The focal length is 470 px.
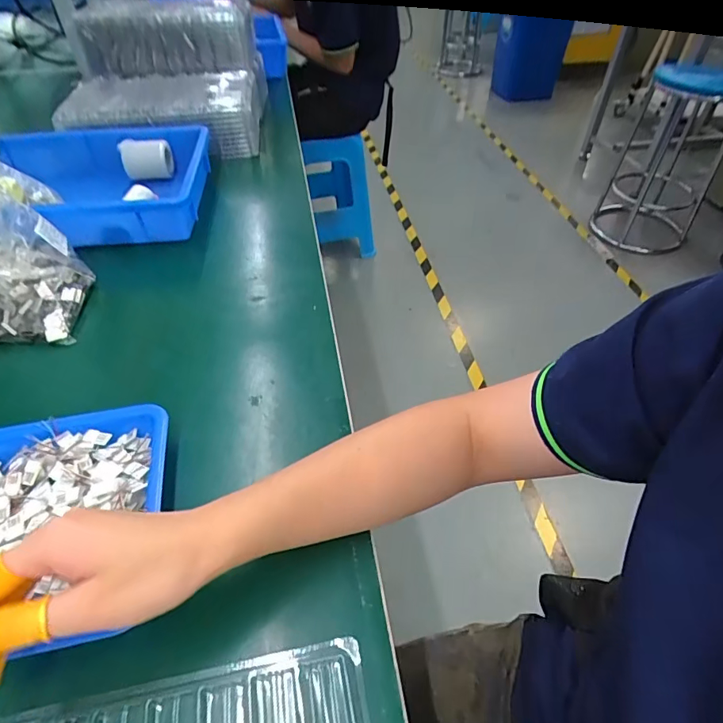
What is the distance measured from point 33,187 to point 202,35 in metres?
0.44

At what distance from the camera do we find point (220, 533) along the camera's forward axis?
0.852 ft

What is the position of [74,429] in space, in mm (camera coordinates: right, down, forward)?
(-231, 55, 376)

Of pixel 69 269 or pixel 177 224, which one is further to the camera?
pixel 177 224

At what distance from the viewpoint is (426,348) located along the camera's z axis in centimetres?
156.3

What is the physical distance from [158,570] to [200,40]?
0.92 meters

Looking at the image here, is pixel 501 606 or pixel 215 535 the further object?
pixel 501 606

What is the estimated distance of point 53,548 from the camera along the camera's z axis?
0.745 ft

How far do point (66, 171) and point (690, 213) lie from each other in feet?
6.77

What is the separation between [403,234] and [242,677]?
194.5 centimetres

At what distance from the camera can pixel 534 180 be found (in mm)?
2332

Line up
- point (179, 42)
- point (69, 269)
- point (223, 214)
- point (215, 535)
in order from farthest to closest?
point (179, 42) > point (223, 214) > point (69, 269) > point (215, 535)

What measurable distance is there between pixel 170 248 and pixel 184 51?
17.98 inches

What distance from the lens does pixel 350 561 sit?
321 mm

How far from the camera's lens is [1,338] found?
0.47 meters

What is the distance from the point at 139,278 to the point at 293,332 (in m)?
0.24

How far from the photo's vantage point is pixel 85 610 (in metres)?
0.23

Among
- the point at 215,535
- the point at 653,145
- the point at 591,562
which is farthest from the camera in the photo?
the point at 653,145

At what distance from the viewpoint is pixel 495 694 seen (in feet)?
1.30

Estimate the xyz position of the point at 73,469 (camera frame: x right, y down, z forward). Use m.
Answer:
(-0.219, 0.082, 0.355)

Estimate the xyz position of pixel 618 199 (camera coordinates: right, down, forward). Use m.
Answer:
(1.102, -0.694, 2.002)

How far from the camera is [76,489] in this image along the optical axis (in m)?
0.34

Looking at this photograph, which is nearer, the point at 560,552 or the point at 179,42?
the point at 179,42
